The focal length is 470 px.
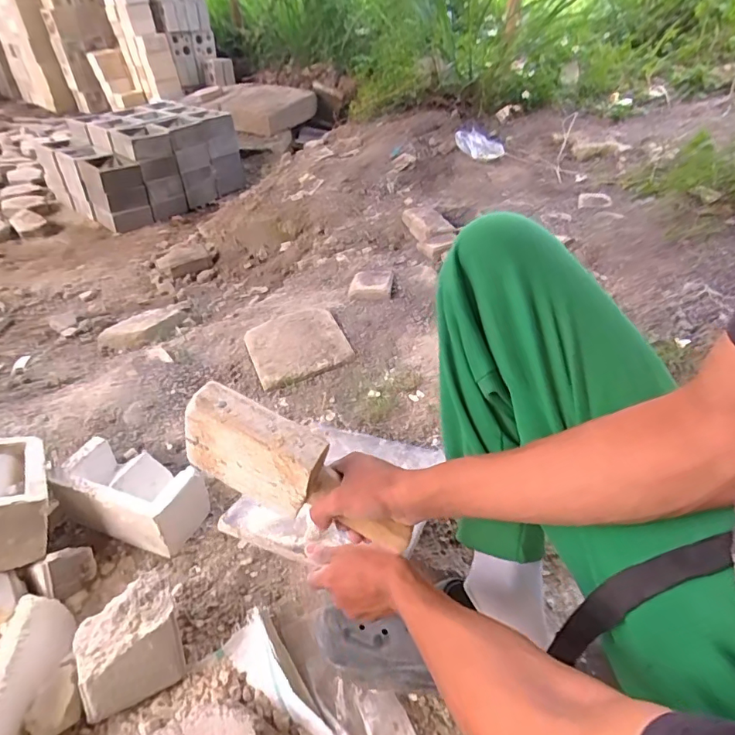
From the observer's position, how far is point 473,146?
1.97m

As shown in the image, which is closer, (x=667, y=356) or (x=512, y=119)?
(x=667, y=356)

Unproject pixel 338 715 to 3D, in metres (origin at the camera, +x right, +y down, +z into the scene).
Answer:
(-0.032, 0.384, 0.521)

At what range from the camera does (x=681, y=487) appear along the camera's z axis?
0.33m

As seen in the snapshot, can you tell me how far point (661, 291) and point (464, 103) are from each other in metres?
1.45

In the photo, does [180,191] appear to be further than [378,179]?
Yes

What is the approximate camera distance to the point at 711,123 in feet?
6.22

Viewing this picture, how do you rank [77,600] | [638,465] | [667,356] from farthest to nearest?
[667,356]
[77,600]
[638,465]

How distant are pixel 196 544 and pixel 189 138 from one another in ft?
7.43

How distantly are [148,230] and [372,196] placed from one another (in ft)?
3.78

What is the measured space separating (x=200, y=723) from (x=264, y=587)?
181mm

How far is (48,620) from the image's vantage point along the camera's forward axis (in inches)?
22.33

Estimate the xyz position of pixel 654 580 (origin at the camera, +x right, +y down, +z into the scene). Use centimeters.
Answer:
(20.9, 15.5, 34.3)

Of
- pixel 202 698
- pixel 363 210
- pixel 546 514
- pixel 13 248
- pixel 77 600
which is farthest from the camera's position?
pixel 13 248

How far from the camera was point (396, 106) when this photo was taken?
2171mm

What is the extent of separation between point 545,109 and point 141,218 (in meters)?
1.94

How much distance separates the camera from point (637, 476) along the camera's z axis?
33.8 centimetres

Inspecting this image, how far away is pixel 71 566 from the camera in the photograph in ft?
2.06

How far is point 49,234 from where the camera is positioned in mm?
2094

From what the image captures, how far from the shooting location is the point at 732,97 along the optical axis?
2002mm

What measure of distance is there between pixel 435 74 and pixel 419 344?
72.68 inches

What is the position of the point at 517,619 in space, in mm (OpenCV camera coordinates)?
(156, 260, 488)

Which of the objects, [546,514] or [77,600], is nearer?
[546,514]
